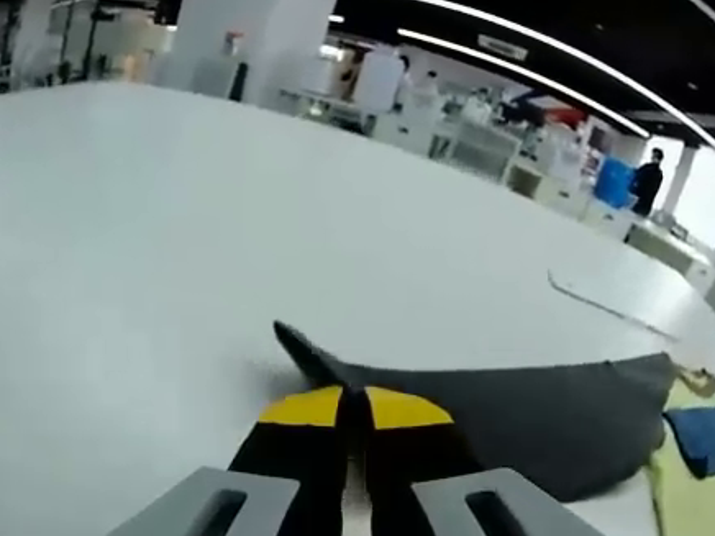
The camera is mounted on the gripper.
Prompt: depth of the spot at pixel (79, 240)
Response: 23.3 cm

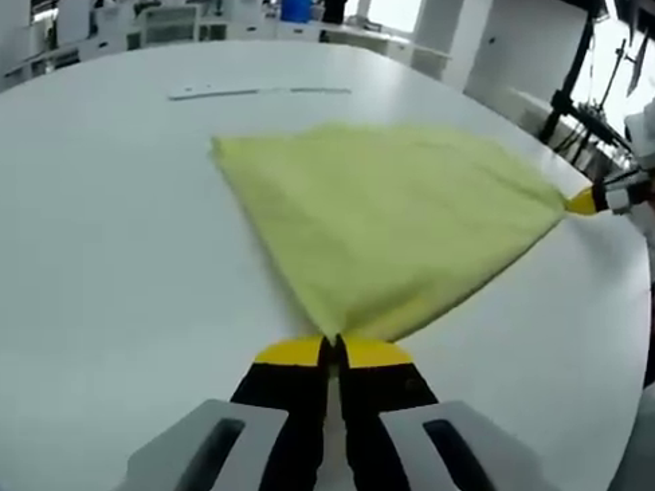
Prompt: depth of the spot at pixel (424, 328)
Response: 14.5 cm

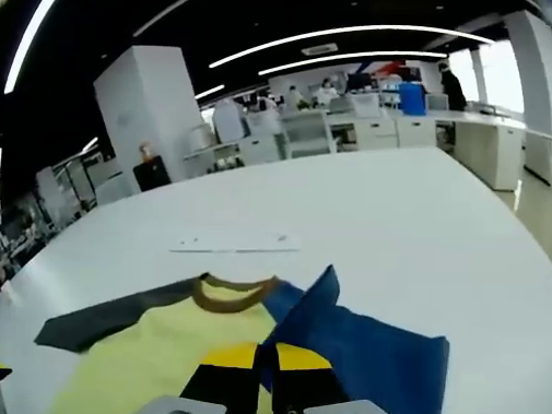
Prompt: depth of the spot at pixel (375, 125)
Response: 188.9 cm

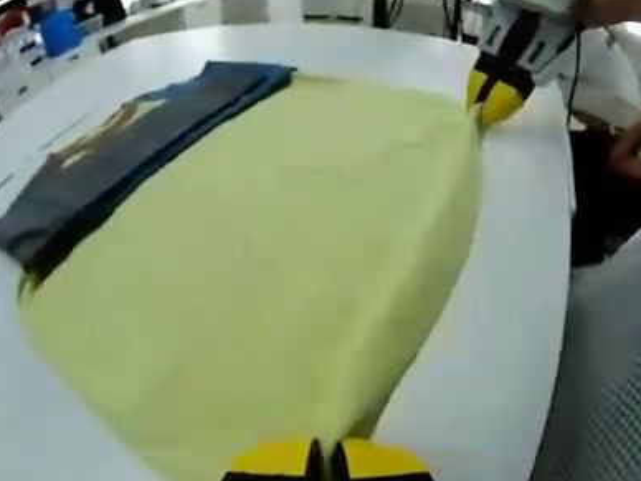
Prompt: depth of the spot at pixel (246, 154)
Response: 25.9 cm

